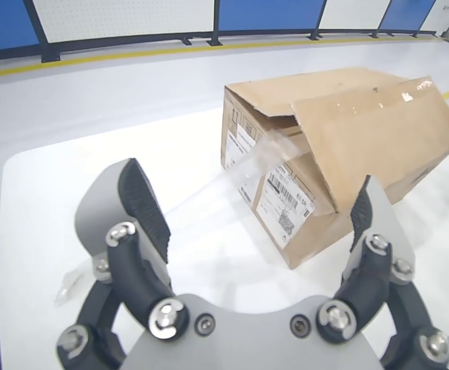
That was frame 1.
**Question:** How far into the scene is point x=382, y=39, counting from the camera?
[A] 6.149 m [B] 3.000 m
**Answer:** [B]

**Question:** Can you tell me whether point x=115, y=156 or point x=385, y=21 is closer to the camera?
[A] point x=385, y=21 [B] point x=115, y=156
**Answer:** [B]

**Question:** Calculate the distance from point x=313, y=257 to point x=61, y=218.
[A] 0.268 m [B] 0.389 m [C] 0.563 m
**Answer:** [B]

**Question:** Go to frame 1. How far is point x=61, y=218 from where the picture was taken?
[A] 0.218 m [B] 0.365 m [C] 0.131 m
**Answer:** [B]

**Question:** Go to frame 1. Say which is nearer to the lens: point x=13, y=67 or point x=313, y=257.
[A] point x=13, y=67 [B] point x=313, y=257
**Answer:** [B]

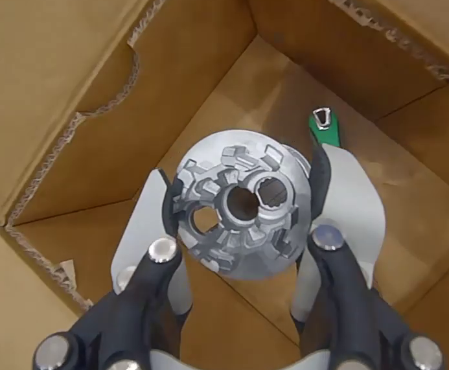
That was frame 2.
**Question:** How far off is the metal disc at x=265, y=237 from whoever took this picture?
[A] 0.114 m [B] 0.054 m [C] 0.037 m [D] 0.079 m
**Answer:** [A]

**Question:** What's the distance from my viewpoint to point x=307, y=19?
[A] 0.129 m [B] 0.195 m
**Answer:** [B]

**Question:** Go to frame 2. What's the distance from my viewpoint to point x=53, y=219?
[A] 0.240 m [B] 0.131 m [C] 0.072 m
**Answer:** [A]

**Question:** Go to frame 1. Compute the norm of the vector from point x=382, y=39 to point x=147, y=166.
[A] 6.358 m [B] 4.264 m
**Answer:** [B]

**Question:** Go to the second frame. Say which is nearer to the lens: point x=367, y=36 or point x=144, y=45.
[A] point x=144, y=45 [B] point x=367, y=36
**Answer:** [B]

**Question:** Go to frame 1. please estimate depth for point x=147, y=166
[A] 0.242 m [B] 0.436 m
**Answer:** [B]

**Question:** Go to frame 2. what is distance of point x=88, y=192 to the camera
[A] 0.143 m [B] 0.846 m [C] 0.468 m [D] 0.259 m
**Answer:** [D]

